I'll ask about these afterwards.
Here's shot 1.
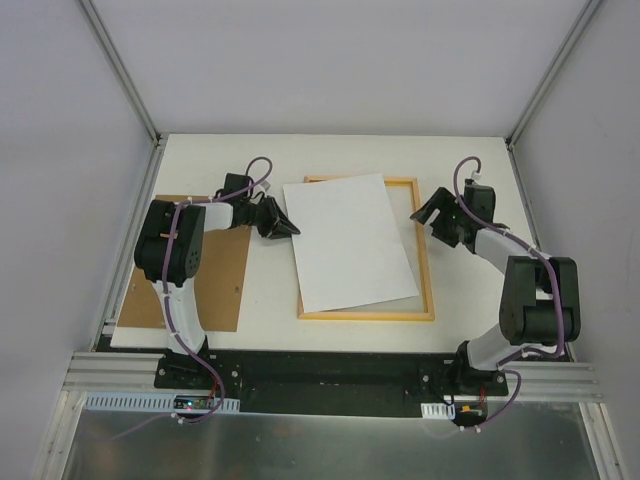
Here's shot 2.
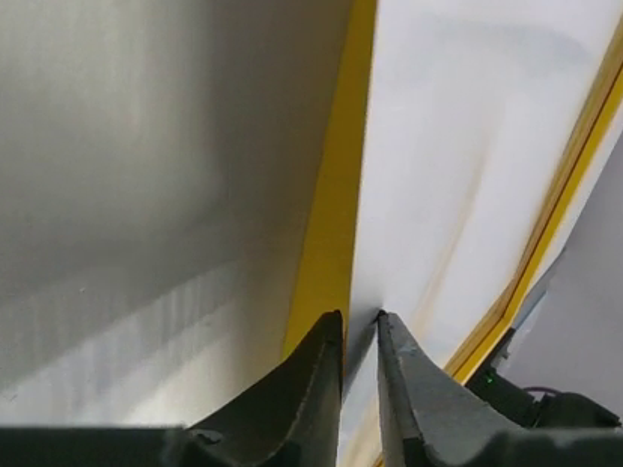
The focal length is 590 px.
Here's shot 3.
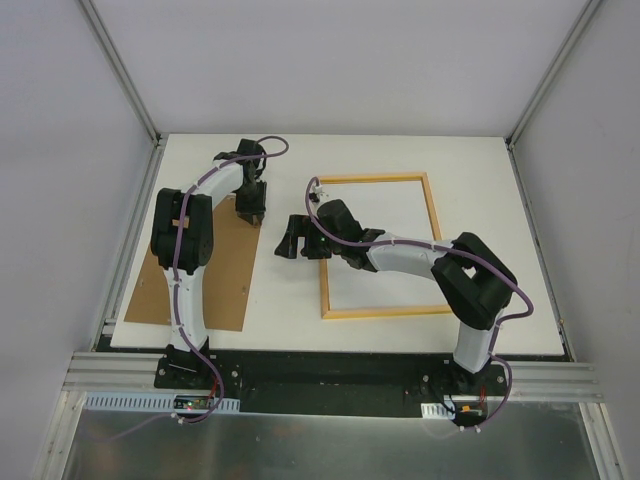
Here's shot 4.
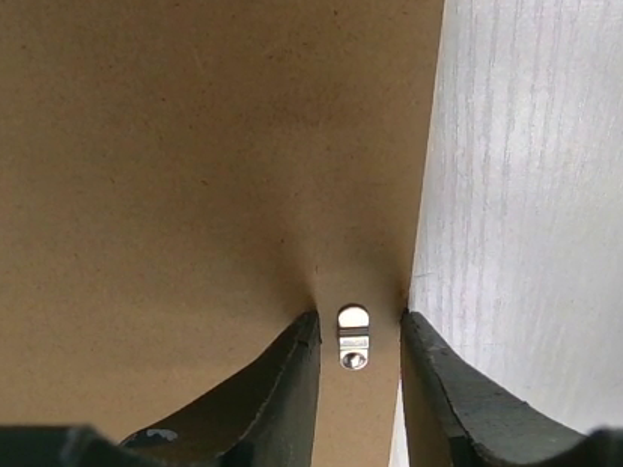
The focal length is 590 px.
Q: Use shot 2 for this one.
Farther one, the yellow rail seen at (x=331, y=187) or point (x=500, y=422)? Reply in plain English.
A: Looks like the yellow rail seen at (x=331, y=187).
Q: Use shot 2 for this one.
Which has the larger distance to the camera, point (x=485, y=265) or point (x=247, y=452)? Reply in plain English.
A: I think point (x=485, y=265).
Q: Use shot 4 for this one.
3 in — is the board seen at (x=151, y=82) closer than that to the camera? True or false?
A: False.
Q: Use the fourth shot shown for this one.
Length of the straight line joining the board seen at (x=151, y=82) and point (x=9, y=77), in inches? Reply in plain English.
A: Approximately 1.0 in.
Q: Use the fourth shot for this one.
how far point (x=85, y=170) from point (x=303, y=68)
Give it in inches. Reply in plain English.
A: Approximately 2.0 in.
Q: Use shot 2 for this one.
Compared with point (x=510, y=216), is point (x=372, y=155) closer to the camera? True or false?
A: True.
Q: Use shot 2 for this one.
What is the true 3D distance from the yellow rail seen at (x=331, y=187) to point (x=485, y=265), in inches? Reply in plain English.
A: Roughly 8.8 in in a straight line.
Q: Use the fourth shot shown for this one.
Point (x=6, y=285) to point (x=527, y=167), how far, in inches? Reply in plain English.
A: Around 4.9 in, point to point.
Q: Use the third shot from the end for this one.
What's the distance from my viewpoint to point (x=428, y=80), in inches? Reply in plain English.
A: Maybe 6.4 in.
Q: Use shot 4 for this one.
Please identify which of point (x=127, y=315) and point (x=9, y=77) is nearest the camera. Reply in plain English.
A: I'd say point (x=9, y=77).
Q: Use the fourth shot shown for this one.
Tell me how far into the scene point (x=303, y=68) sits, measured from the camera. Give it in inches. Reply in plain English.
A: That's 4.4 in.
